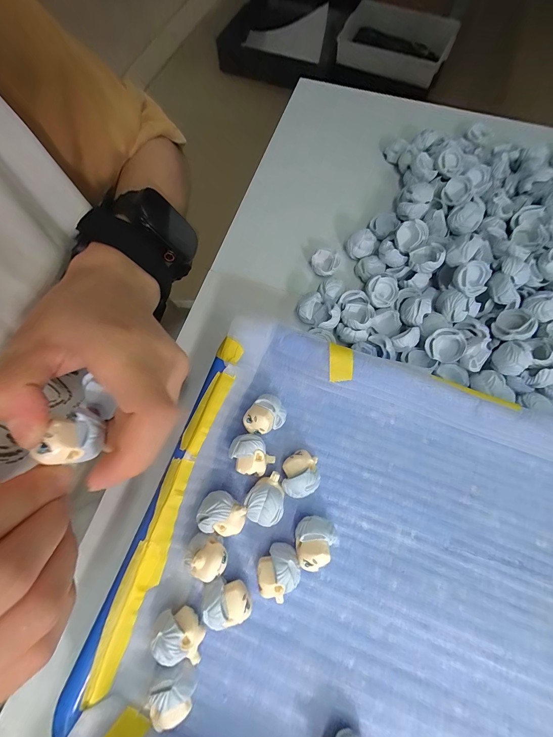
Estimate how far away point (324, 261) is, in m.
0.241
